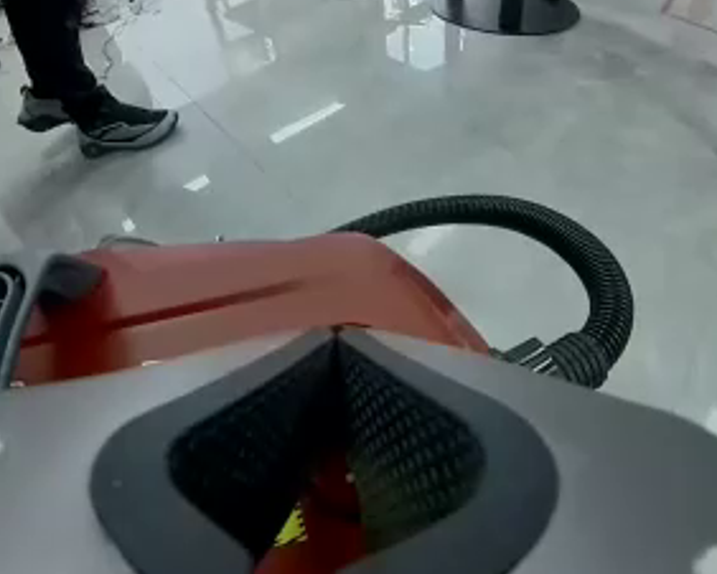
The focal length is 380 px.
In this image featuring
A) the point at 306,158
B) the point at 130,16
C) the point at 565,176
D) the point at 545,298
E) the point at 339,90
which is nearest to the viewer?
the point at 545,298

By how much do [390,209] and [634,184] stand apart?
514 mm

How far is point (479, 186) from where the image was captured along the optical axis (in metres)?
0.69

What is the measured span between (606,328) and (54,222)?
3.354 feet

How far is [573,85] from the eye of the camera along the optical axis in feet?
2.65

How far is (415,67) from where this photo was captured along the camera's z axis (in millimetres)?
913

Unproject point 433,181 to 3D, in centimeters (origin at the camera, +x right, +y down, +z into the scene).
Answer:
(14.5, -19.5, 70.6)

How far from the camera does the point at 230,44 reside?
112.1 centimetres

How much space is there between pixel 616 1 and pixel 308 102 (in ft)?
4.38

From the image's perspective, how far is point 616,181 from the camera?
0.65 m

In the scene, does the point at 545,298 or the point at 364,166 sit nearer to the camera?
the point at 545,298

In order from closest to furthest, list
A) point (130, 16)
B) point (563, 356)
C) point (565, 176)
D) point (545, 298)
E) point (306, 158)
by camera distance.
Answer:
point (563, 356)
point (545, 298)
point (565, 176)
point (306, 158)
point (130, 16)

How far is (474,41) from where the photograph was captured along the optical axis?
960mm

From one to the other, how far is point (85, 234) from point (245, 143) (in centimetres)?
41.7

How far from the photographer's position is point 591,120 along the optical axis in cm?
73.8

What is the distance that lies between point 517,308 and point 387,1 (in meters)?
1.29

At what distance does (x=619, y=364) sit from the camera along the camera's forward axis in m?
0.50

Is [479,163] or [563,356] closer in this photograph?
[563,356]

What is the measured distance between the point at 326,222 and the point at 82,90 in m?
0.74

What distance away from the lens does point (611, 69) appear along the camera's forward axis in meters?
0.83

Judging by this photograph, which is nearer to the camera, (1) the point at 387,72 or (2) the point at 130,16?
(1) the point at 387,72

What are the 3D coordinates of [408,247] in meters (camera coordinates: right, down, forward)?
(0.083, -0.063, 0.642)

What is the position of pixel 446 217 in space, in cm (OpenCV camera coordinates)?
(10.9, -8.3, 46.7)
